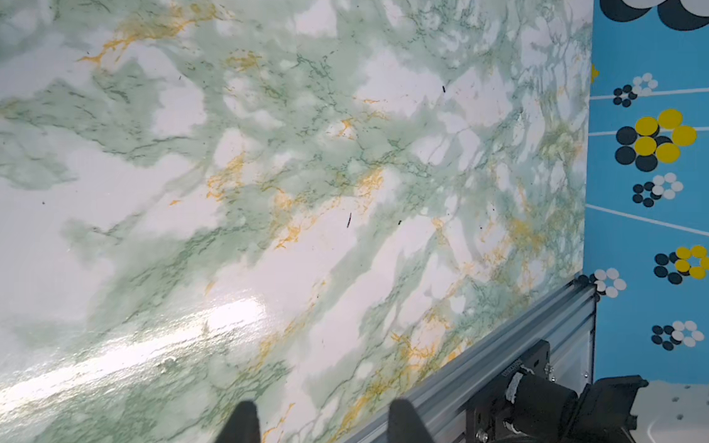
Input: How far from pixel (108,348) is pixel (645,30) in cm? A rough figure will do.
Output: Somewhere around 78 centimetres.
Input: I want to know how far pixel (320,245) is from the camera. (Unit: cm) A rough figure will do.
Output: 30 centimetres, roughly.
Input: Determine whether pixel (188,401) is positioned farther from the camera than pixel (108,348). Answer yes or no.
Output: yes
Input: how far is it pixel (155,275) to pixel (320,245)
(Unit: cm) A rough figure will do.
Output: They're about 12 centimetres apart.
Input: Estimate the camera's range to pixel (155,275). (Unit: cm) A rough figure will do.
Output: Close to 21 centimetres.
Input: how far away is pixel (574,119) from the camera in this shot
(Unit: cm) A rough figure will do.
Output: That's 64 centimetres.
